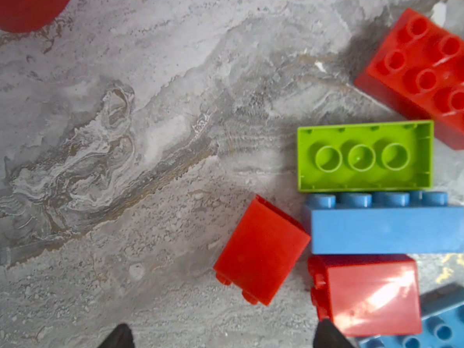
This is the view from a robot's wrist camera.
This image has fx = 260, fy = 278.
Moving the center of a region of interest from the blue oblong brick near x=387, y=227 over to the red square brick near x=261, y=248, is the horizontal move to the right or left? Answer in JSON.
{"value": "left"}
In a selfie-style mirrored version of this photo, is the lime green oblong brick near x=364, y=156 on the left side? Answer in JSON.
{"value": "yes"}
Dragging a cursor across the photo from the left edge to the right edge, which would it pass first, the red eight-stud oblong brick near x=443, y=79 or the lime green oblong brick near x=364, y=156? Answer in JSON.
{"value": "the lime green oblong brick"}
